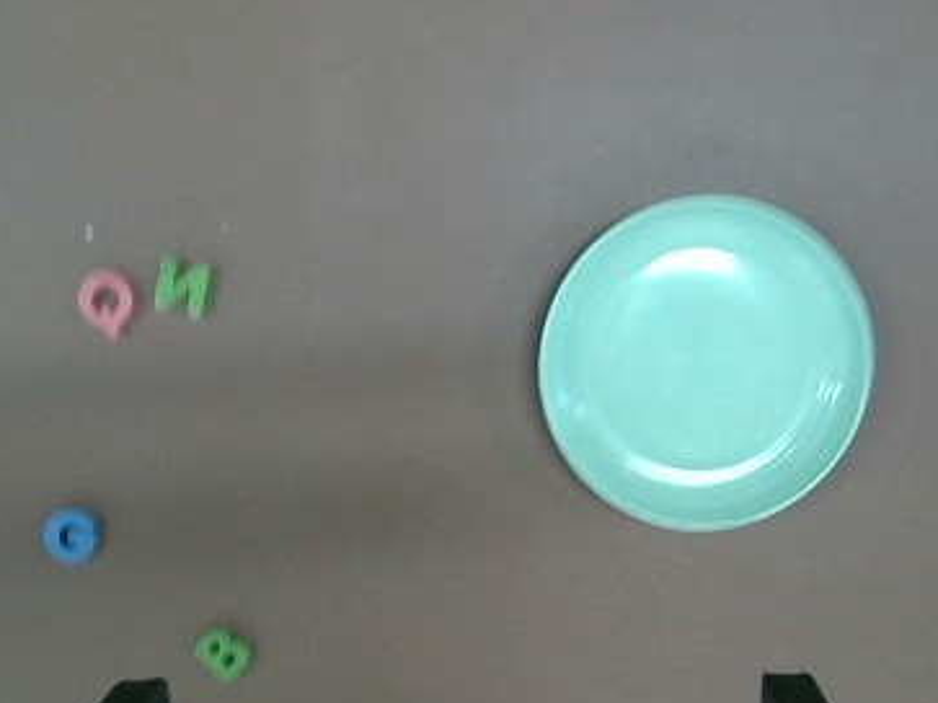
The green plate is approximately 0.198m in width.
